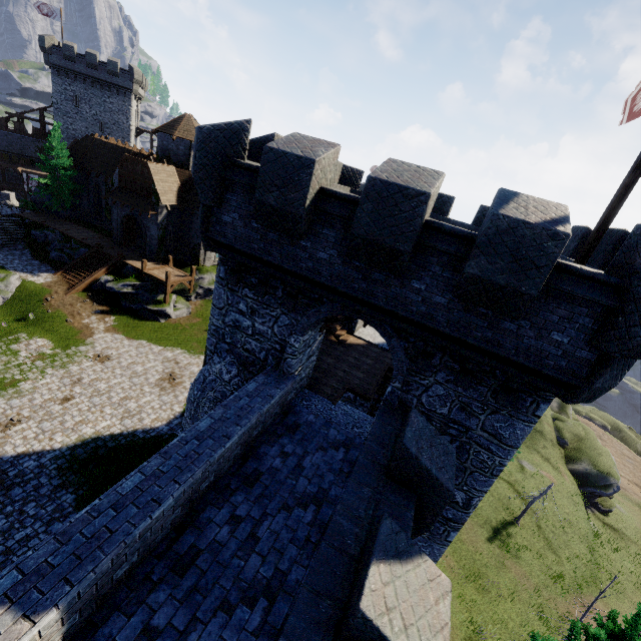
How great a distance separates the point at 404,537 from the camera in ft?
15.1

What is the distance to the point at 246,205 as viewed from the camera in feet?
27.7

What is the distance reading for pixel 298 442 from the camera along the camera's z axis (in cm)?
906

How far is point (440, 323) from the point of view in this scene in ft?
24.1

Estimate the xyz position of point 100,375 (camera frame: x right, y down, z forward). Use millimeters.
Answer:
(-15305, 3800, 22312)

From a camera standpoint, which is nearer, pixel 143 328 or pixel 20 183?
pixel 143 328

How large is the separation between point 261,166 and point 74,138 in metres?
59.3

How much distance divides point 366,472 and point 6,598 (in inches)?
218

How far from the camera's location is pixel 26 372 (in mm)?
20812

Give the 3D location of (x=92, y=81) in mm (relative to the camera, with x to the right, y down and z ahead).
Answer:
(-32592, -34168, 45844)

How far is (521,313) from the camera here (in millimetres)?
6359

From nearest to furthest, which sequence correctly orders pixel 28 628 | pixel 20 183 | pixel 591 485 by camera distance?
1. pixel 28 628
2. pixel 591 485
3. pixel 20 183

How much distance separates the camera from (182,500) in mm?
6098

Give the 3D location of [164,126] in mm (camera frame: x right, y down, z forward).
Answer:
(-15497, -19284, 31891)

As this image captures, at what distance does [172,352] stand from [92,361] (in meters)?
5.48

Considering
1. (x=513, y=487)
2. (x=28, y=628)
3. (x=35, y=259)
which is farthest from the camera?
(x=35, y=259)

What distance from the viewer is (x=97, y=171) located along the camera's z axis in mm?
35562

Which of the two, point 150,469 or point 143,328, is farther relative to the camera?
point 143,328

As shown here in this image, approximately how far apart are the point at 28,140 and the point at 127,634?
6734 cm

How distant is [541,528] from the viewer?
2523 cm

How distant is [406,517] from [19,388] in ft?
79.4

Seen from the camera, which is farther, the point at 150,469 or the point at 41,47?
the point at 41,47

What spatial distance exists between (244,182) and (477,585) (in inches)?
981
